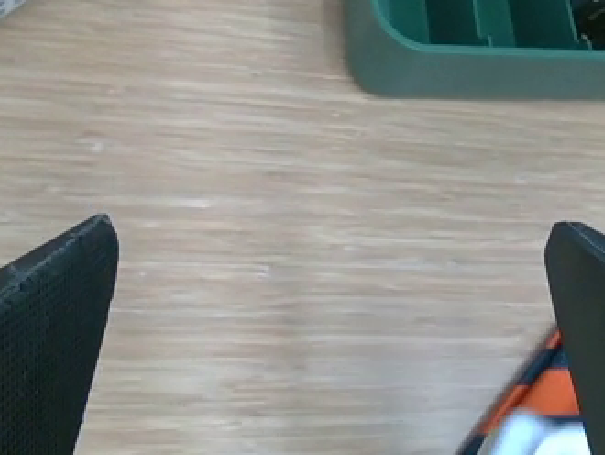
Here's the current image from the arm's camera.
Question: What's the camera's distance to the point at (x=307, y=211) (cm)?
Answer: 39.8 centimetres, roughly.

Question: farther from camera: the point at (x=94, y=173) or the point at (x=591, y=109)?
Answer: I think the point at (x=591, y=109).

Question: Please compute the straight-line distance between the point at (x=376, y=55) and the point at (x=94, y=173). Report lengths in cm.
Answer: It comes to 16.0 centimetres.

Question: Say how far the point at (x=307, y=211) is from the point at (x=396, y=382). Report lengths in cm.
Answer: I'd say 10.2 centimetres.

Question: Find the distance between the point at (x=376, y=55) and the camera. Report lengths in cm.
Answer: Depth: 37.2 centimetres.

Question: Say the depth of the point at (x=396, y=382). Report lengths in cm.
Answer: Depth: 38.6 centimetres.

